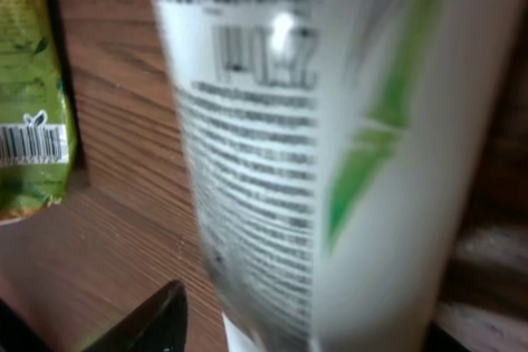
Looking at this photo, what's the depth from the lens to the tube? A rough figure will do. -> 5 centimeters.
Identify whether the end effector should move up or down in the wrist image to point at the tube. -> Up.
